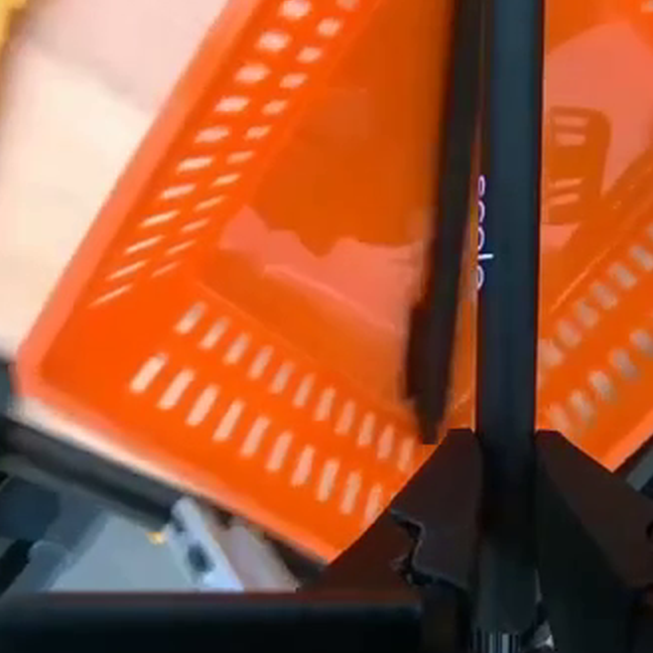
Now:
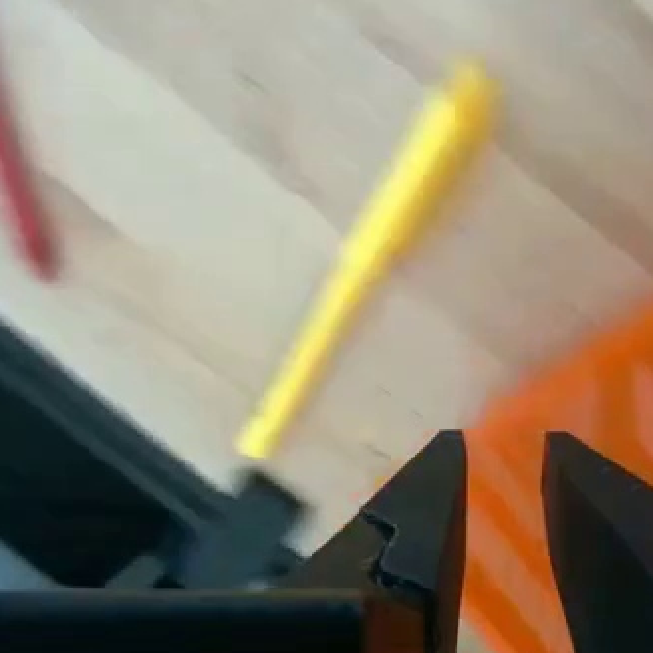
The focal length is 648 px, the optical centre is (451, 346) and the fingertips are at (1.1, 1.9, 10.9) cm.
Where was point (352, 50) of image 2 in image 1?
out of view
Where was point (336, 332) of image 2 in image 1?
out of view
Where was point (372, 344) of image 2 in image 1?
[17, 132]
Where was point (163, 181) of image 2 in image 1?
out of view
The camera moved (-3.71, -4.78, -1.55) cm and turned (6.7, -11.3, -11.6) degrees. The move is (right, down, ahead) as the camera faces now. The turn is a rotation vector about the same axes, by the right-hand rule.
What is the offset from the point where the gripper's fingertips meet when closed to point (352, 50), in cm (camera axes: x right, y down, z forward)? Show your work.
Match in image 1: out of view, so can't triangulate
Depth by eye ≈ 16.9 cm
Right of the camera = (x - centre x) · depth / focal length = (352 - 451) · 16.9 / 648 = -2.6 cm
Down from the camera = (y - centre y) · depth / focal length = (50 - 346) · 16.9 / 648 = -7.7 cm
Offset = (right, down, depth) - fingertips = (-2.6, -7.7, 16.9) - (1.1, 1.9, 10.9) = (-3.7, -9.6, 6.0) cm
Between the fingers? no
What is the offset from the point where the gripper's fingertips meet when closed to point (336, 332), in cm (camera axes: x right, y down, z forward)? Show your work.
Match in image 1: out of view, so can't triangulate
Depth by eye ≈ 19.1 cm
Right of the camera = (x - centre x) · depth / focal length = (336 - 451) · 19.1 / 648 = -3.4 cm
Down from the camera = (y - centre y) · depth / focal length = (332 - 346) · 19.1 / 648 = -0.4 cm
Offset = (right, down, depth) - fingertips = (-3.4, -0.4, 19.1) - (1.1, 1.9, 10.9) = (-4.5, -2.3, 8.2) cm
Between the fingers? no
